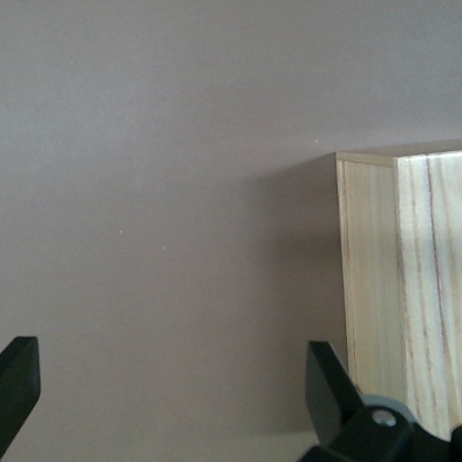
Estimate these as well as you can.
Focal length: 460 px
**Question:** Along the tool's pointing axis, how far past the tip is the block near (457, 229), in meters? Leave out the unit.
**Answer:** 0.262

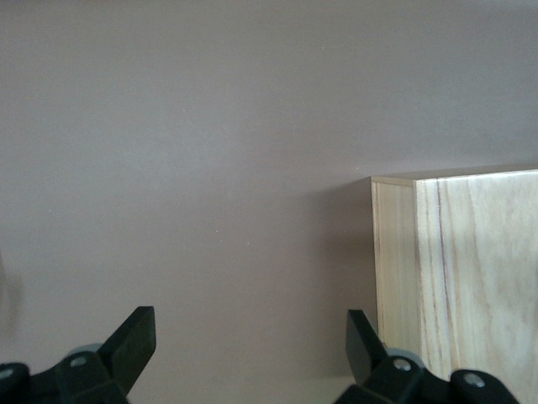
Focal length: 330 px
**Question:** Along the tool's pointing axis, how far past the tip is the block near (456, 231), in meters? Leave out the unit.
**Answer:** 0.266

